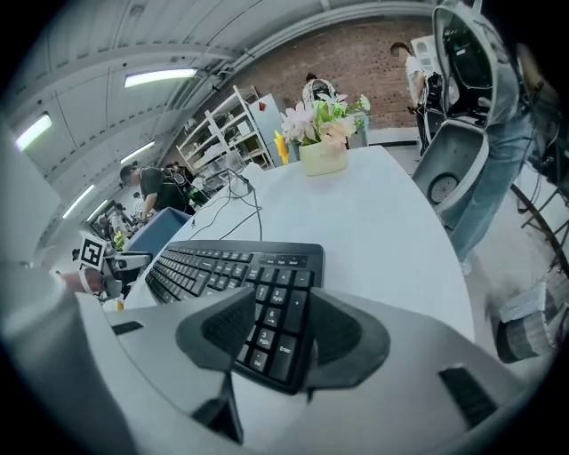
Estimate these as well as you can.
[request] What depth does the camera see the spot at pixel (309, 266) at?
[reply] 5.1 inches
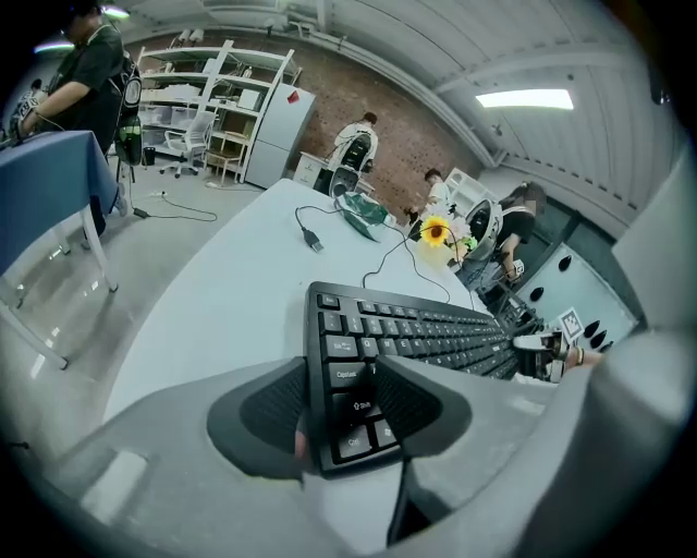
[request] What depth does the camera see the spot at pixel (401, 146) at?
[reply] 94.8 inches
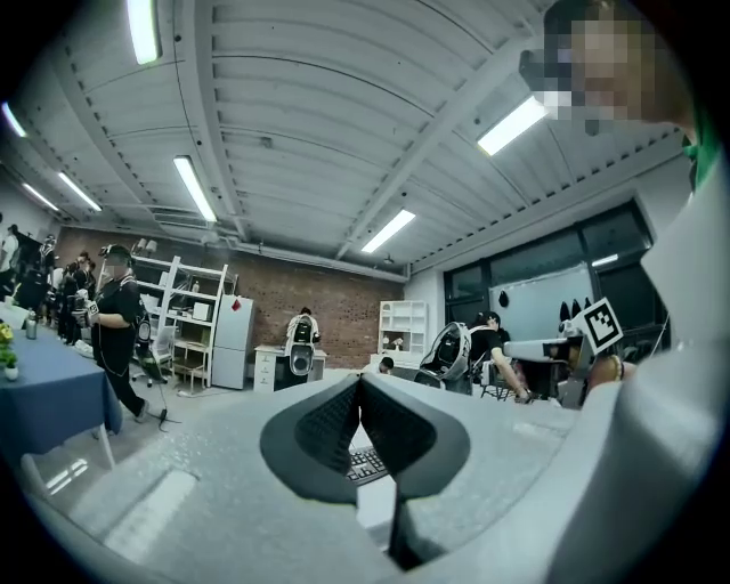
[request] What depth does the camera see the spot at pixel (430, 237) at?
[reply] 117.1 inches
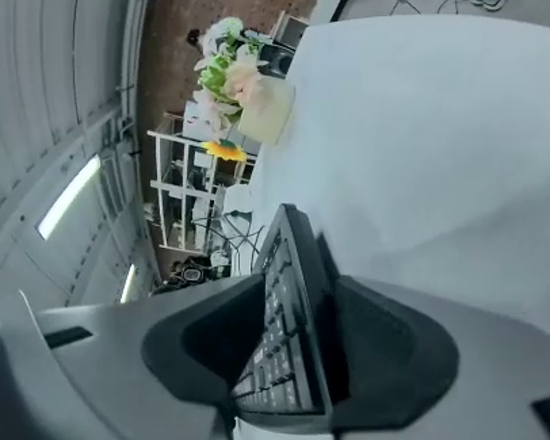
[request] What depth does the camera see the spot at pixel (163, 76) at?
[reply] 95.4 inches
